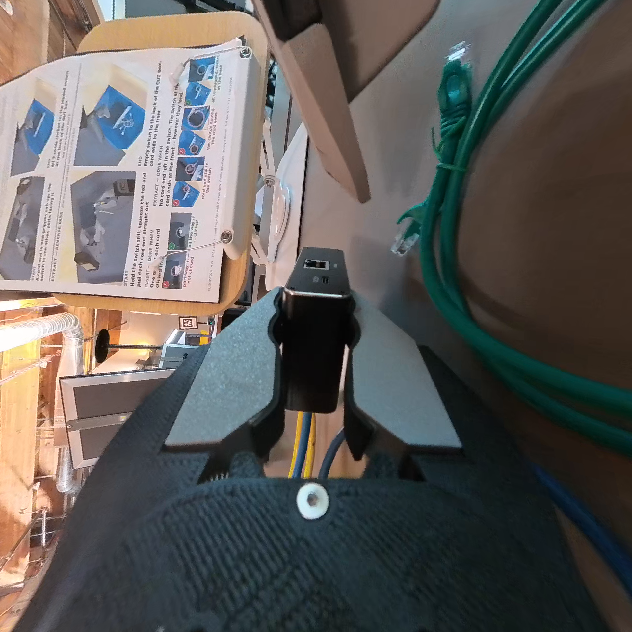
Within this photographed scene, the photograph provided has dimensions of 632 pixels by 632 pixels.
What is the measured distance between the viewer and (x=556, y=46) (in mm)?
91

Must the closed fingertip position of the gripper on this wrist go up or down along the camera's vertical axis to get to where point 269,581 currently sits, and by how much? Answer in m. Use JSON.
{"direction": "down", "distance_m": 0.056}

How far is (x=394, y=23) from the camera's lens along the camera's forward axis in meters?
0.091

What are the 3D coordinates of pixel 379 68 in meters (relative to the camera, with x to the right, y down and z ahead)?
(0.023, -0.092, 0.098)

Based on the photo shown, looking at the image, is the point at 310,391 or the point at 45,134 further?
the point at 45,134

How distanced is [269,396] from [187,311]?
23.6 centimetres

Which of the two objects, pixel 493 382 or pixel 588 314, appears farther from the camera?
pixel 493 382

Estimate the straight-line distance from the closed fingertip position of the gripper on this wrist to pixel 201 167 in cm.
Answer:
22.8

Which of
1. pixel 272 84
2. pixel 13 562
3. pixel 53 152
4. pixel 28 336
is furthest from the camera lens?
pixel 13 562

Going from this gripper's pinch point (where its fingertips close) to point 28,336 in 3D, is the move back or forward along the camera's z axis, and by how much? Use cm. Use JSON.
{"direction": "forward", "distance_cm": 287.9}

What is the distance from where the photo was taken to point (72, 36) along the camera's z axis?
14.728 feet

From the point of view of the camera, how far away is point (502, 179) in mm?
110

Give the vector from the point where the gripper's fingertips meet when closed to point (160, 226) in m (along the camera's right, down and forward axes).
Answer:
(-0.166, -0.080, 0.131)

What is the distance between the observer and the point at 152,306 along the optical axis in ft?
0.922

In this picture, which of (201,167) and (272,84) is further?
(272,84)

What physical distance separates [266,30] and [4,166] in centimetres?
46.9

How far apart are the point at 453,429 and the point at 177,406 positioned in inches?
2.85

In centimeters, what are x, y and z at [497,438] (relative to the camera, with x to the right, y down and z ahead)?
(4.4, 3.0, 6.4)

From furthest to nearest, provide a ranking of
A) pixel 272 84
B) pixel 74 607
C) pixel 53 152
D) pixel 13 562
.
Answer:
pixel 13 562 → pixel 272 84 → pixel 53 152 → pixel 74 607

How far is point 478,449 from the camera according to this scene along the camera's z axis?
6.2 cm

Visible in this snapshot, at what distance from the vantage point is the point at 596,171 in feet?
0.272

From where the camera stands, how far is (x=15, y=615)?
11.720 ft

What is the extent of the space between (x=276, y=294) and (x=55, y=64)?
46.4cm

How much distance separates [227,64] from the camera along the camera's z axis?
28.2 centimetres

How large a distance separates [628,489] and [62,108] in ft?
1.770

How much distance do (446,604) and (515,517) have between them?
0.023 m

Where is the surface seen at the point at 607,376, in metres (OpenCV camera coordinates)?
(0.084, 0.017, 0.077)
